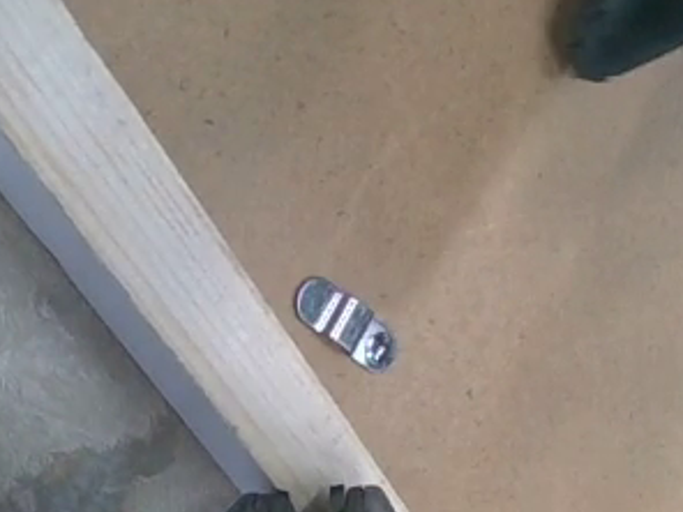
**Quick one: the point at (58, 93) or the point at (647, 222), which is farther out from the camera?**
The point at (647, 222).

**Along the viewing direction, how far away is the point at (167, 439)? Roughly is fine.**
About 6 inches.

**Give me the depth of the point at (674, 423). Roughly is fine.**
About 8 inches.

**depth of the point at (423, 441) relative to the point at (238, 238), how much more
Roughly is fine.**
About 1 inch.

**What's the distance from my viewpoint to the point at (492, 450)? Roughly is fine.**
About 7 inches.

